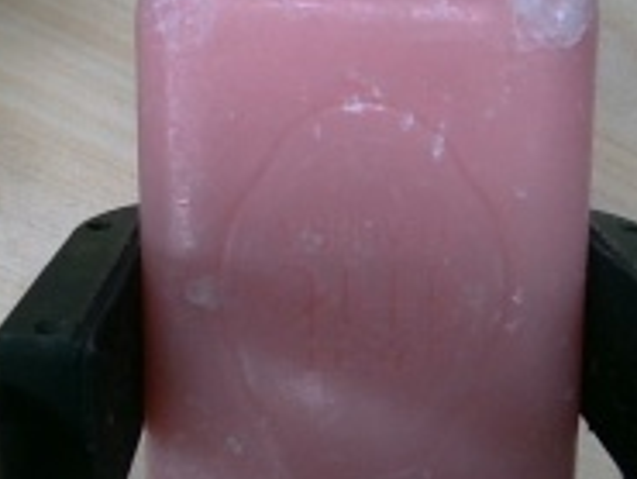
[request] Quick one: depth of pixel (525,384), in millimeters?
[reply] 81
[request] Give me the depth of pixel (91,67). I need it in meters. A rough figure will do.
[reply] 0.15
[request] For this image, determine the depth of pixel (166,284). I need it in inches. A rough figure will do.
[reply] 3
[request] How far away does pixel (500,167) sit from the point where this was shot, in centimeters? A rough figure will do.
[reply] 8
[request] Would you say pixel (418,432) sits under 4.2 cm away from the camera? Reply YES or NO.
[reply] NO
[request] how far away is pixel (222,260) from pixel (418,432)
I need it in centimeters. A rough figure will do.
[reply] 3
